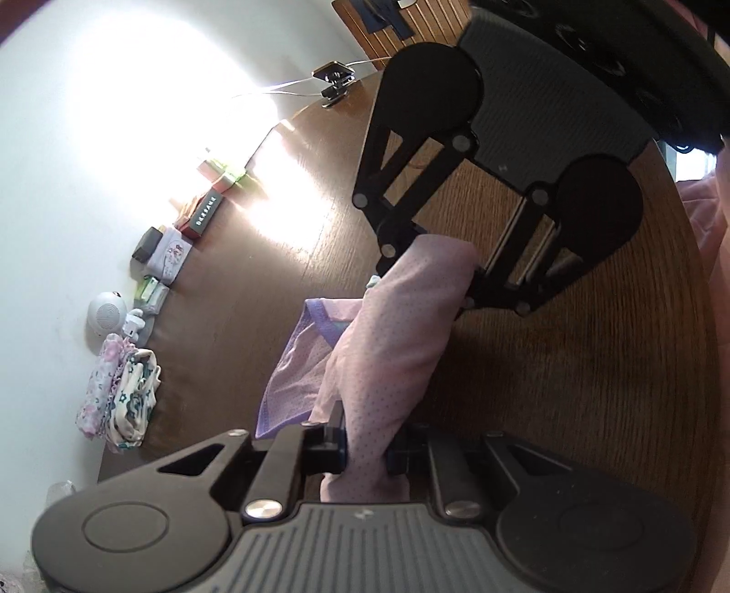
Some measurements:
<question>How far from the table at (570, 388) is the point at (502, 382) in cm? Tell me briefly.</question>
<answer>Around 3.6 cm, point to point.</answer>
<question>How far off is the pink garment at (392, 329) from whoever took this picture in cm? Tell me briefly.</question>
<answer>Approximately 11.2 cm.</answer>
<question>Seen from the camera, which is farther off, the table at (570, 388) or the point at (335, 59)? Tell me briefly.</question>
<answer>The point at (335, 59) sits farther back.</answer>
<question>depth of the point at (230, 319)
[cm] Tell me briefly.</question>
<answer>36.1 cm or so.</answer>
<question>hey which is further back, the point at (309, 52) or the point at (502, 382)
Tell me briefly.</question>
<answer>The point at (309, 52) is farther.</answer>
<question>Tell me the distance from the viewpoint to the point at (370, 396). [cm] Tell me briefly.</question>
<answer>It's 10.4 cm away.</answer>
